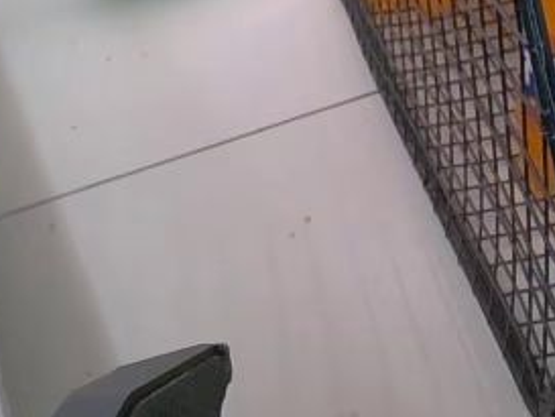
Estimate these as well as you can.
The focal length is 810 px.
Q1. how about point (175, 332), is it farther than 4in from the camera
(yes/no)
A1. yes

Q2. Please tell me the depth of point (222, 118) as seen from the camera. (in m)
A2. about 0.323m

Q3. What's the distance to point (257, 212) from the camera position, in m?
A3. about 0.283m

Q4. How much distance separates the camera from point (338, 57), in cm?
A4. about 33.8cm

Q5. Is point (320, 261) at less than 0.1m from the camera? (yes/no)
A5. no

